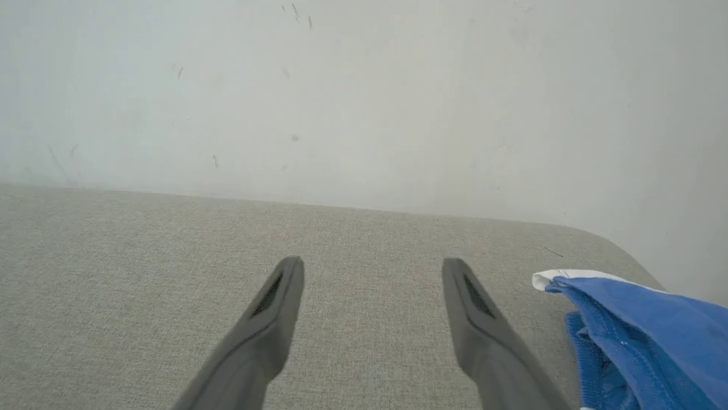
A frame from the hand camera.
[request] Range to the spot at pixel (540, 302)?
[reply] 30.7 centimeters.
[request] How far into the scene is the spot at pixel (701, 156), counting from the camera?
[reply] 51.4 centimeters or so.
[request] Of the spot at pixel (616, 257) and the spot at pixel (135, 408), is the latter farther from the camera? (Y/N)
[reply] N
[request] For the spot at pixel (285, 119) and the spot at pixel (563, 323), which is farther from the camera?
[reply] The spot at pixel (285, 119), I'd say.
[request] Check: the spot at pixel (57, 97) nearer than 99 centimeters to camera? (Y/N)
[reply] Y
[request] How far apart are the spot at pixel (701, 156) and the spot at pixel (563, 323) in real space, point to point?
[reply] Roughly 43.7 centimeters in a straight line.
